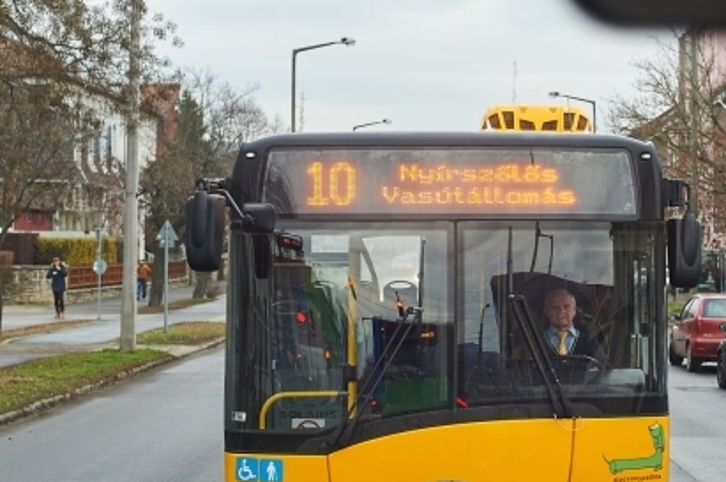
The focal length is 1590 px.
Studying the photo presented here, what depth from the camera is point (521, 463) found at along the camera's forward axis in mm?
8681

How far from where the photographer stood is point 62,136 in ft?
107

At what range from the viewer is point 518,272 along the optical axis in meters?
9.02

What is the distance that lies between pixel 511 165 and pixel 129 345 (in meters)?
24.9

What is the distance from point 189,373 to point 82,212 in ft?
92.8

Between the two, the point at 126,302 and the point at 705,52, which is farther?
the point at 126,302

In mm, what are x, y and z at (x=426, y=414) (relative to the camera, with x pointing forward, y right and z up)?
(8706, 348, -946)

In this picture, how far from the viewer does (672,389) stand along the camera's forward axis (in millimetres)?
27326

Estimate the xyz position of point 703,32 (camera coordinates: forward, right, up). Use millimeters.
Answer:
(3270, 705, 431)

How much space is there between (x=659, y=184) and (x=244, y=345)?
103 inches

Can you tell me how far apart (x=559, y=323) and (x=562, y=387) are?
1.22ft

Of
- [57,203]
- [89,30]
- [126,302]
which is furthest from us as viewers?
[57,203]

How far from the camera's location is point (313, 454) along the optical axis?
8.76 metres

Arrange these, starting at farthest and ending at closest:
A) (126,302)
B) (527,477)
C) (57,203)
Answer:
(57,203), (126,302), (527,477)

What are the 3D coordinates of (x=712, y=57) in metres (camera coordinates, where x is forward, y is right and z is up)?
(4.22, 0.93, 0.49)

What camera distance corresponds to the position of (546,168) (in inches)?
364

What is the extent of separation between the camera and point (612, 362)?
8.94m

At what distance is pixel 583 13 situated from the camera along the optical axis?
2.84 metres

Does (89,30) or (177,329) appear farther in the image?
(177,329)

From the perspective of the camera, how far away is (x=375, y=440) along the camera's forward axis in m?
8.70

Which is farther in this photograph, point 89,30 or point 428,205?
point 89,30

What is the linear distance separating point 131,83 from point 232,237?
19.4 m

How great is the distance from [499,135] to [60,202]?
37486 mm
